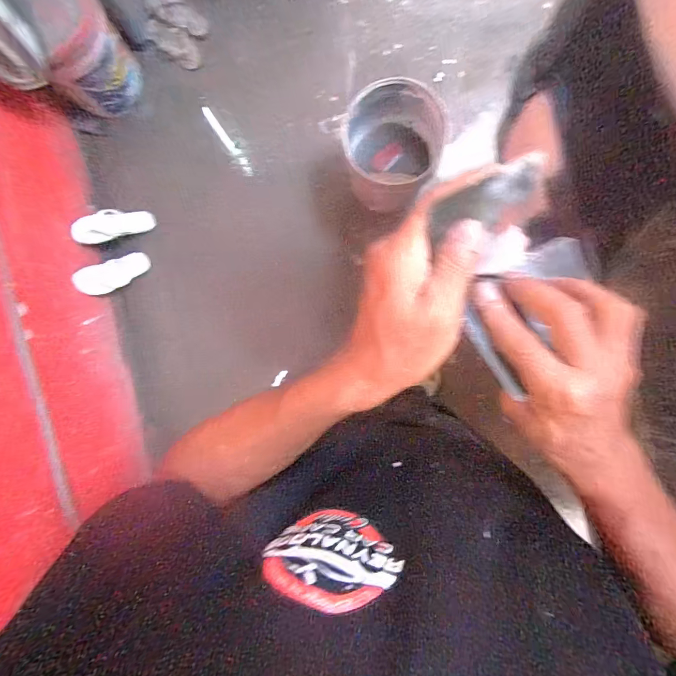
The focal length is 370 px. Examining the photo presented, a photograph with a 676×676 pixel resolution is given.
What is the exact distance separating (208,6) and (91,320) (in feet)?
4.205

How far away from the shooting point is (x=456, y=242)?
8.46 inches

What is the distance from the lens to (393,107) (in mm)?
1136

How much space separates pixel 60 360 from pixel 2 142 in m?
0.648

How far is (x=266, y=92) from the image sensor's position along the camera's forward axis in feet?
5.538

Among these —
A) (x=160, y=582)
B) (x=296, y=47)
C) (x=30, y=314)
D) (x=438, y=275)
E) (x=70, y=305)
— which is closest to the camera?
(x=438, y=275)

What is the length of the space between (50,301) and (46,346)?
0.149 meters

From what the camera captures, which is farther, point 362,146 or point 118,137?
point 118,137

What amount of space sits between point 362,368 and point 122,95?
66.78 inches

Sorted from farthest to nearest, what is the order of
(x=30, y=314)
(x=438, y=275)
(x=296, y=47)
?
(x=296, y=47) > (x=30, y=314) > (x=438, y=275)

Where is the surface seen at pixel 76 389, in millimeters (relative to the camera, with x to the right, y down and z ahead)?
(-751, 148, 1114)

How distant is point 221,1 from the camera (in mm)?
1450

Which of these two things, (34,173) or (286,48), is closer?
(34,173)

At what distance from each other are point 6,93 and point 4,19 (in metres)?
0.239

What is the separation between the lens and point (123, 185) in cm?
153.5

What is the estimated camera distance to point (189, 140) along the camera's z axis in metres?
1.746

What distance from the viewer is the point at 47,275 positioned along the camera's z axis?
112.4 centimetres

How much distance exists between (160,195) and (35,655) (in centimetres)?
180.7

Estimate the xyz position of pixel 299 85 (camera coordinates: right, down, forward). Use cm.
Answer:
(-16.7, -112.8, 167.1)

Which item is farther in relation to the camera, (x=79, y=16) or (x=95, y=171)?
(x=95, y=171)

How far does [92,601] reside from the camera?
0.228 m

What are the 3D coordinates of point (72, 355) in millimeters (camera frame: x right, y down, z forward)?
(-768, 51, 1122)

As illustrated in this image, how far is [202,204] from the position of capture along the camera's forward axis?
1886mm
